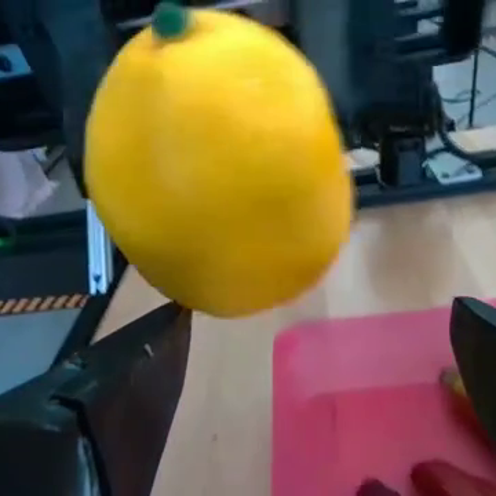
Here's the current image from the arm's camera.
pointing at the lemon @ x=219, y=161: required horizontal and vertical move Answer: Left by 19 millimetres and up by 43 millimetres
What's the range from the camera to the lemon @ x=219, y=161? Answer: 77 millimetres
